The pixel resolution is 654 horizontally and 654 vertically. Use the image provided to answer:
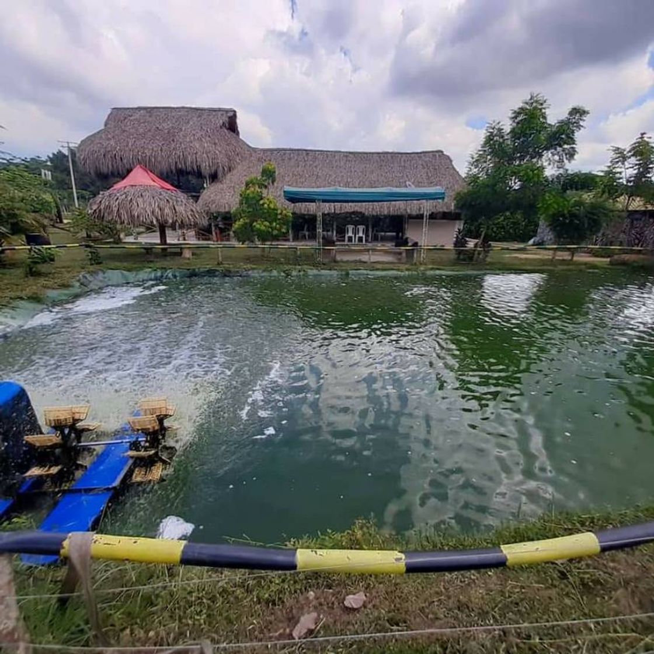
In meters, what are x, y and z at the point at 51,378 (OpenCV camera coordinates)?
(-4.32, 0.80, 5.75)

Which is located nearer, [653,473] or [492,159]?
[653,473]

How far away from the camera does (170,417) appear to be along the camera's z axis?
4641 mm

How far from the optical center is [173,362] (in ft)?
21.0

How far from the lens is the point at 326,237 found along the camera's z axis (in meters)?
19.2

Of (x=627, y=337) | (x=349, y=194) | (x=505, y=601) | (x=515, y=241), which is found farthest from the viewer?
(x=515, y=241)

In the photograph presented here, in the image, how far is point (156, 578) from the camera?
2008mm

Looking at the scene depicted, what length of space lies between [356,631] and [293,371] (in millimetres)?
4532

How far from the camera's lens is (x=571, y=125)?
14.7 metres

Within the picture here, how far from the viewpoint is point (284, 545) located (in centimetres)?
292

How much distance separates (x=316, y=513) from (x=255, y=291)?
344 inches

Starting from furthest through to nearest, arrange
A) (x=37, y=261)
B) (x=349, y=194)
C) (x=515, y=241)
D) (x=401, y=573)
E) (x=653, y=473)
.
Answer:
1. (x=515, y=241)
2. (x=349, y=194)
3. (x=37, y=261)
4. (x=653, y=473)
5. (x=401, y=573)

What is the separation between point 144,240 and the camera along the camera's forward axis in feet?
64.4

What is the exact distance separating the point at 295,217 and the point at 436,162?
887 cm

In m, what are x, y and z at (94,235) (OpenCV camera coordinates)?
(-10.52, -4.14, 16.64)

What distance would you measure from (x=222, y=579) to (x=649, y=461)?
454 centimetres

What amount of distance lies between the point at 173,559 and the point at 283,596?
958 mm

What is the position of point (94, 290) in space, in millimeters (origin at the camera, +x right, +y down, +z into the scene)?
(-7100, -1116, 11234)

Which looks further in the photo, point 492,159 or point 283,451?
point 492,159

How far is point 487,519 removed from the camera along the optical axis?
3197 millimetres

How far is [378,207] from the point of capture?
59.4 ft

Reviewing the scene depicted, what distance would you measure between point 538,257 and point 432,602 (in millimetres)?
18294

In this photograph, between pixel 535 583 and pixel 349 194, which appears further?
pixel 349 194
